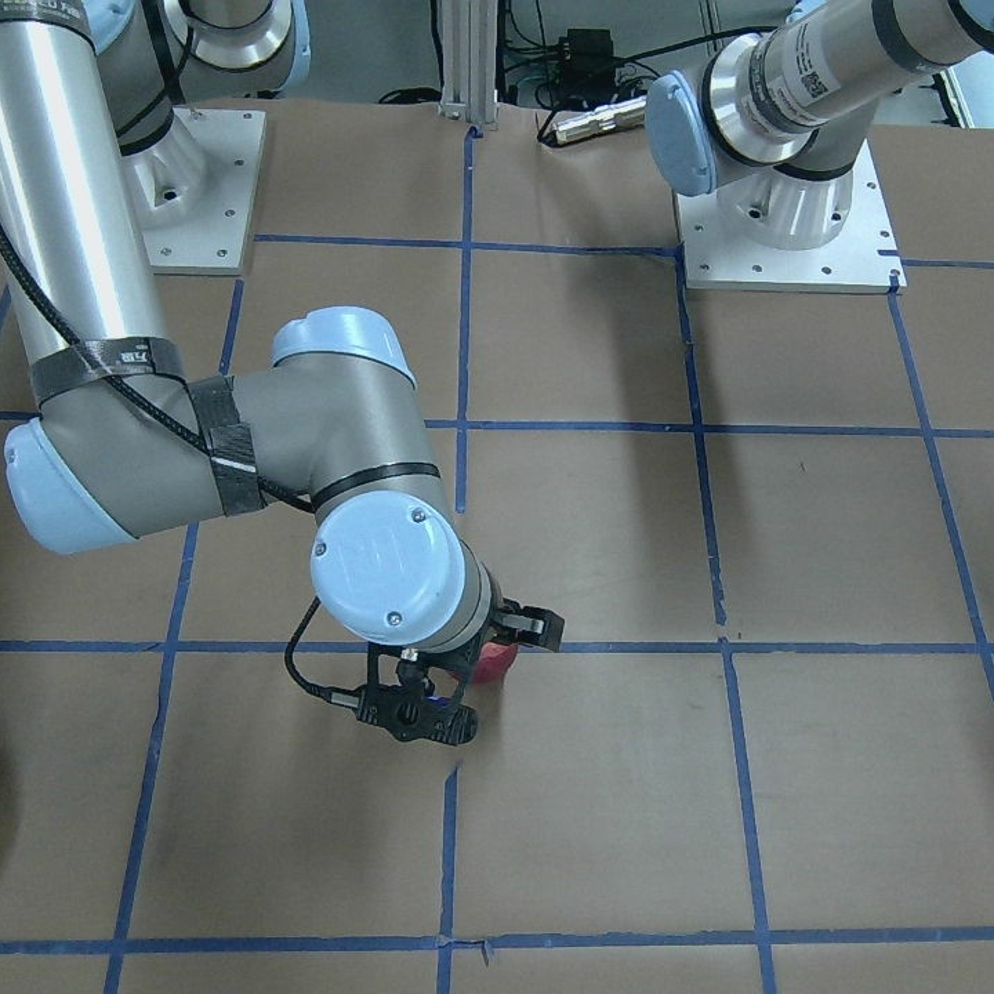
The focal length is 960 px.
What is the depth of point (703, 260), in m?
1.082
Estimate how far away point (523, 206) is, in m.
1.131
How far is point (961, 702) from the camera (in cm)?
85.2
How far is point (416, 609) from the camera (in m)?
0.490
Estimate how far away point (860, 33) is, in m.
0.705
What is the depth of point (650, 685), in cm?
84.4
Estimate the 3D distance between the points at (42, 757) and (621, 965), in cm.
49.6
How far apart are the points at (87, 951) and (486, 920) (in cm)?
29.8
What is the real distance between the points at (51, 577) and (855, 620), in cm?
73.3
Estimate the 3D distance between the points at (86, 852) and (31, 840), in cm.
4.8
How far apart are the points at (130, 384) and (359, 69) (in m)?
2.024
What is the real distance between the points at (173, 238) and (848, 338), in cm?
74.9
